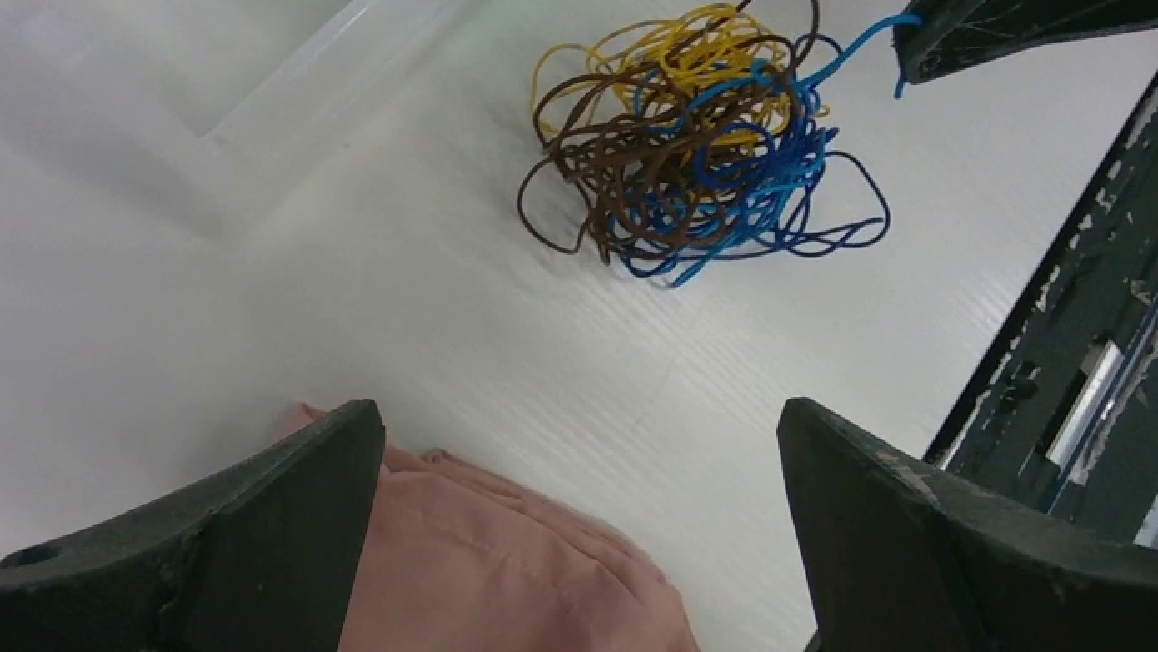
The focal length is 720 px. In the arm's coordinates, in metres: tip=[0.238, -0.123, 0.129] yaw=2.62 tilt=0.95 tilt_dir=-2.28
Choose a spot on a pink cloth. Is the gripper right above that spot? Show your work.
Pink cloth: pixel (515, 614)
Going straight down, the gripper lands at: (502, 385)
Error right in the image ≈ 0.003 m
Error up in the image ≈ -0.082 m
Image right, in the arm's axes = (cos(yaw), sin(yaw)) = (cos(2.62), sin(2.62)) = (-0.867, 0.498)
Image up, in the arm's axes = (-sin(yaw), cos(yaw)) = (-0.498, -0.867)
Move = error right * image right + error up * image up = 0.003 * (-0.867, 0.498) + (-0.082) * (-0.498, -0.867) = (0.038, 0.073) m
Target = tip + move = (0.238, -0.123) + (0.038, 0.073) = (0.276, -0.050) m
Length of the move = sqrt(0.038^2 + 0.073^2) = 0.082 m
Lined up (within 0.02 m)? 0.082 >= 0.02, so no
